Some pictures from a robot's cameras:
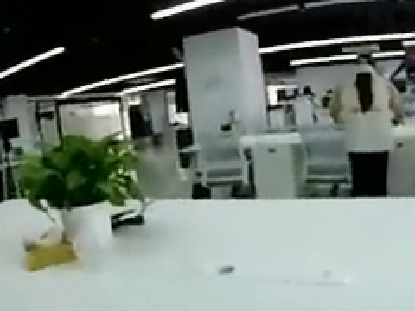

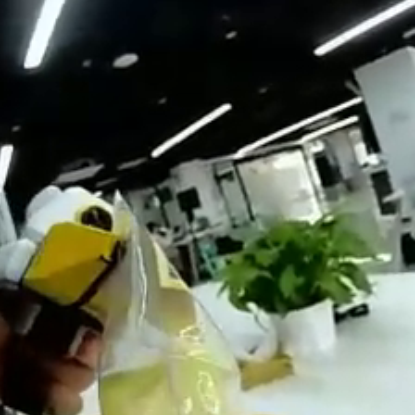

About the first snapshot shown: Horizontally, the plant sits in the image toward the left.
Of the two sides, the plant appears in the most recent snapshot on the right.
